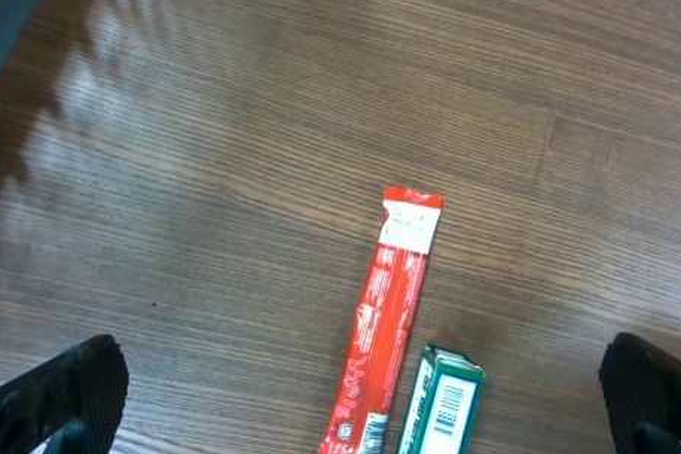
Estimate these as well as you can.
Please estimate the fingertips' distance from the red stick packet at (391, 311). Answer in cm. A rough figure will do. Spell it out.
Fifteen centimetres.

Please estimate the fingertips' distance from the green box at (442, 405). Answer in cm. A rough figure will do. Spell it out.
Fifteen centimetres.

